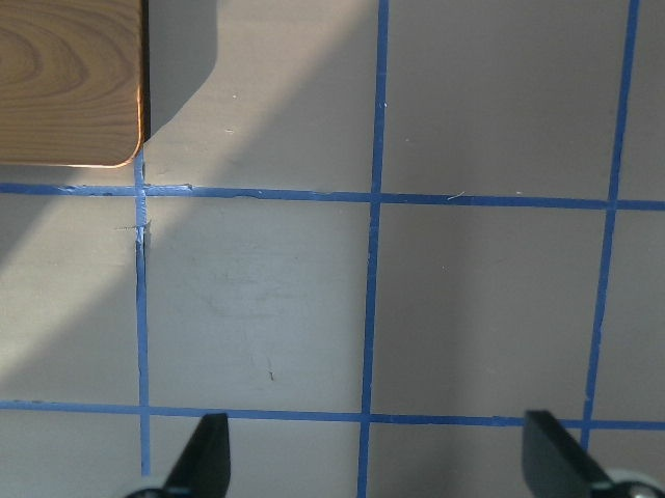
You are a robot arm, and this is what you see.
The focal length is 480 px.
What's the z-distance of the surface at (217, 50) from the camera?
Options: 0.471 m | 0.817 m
0.471 m
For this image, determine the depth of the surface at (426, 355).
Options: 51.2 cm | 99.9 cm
51.2 cm
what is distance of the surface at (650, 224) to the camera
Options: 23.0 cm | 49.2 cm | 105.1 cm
49.2 cm
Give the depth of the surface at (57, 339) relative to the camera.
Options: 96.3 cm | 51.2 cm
51.2 cm
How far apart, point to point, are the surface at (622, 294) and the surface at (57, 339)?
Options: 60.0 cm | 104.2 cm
60.0 cm
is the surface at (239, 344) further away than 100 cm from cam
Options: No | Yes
No
